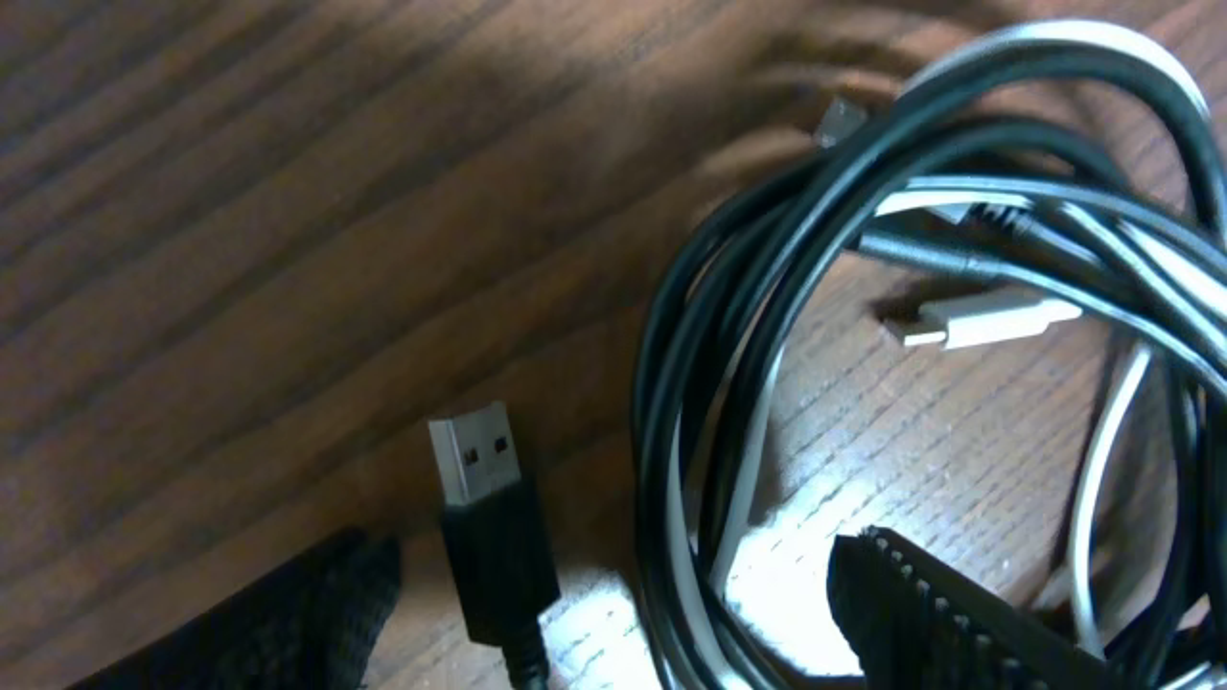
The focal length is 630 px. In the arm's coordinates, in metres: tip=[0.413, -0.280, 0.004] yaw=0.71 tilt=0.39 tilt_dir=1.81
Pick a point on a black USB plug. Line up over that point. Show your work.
Black USB plug: at (495, 537)
Going straight down, the gripper lands at: (602, 540)
Offset right in the picture ≈ -0.017 m
Offset up in the picture ≈ 0.006 m
Picture right, in the arm's axes = (cos(yaw), sin(yaw)) = (cos(0.71), sin(0.71)) = (0.758, 0.652)
Picture up, in the arm's axes = (-sin(yaw), cos(yaw)) = (-0.652, 0.758)
Move = offset right · picture right + offset up · picture up = -0.017 · (0.758, 0.652) + 0.006 · (-0.652, 0.758) = (-0.017, -0.007) m
New position = tip + move = (0.413, -0.280) + (-0.017, -0.007) = (0.396, -0.287) m
Distance to move = √((-0.017)² + (-0.007)²) = 0.018 m
Lined up before the move (within 0.02 m)? 0.018 < 0.02, so yes
